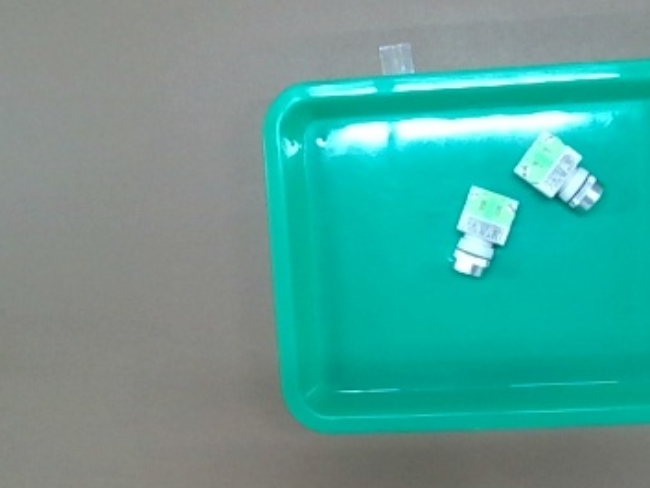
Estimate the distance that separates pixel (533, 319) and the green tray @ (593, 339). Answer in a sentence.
A string stretched from pixel (533, 319) to the green tray @ (593, 339) would measure 5.0 cm.

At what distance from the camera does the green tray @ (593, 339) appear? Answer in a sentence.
The distance between the lens and the green tray @ (593, 339) is 53.4 cm.

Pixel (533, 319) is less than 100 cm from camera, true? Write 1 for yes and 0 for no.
1

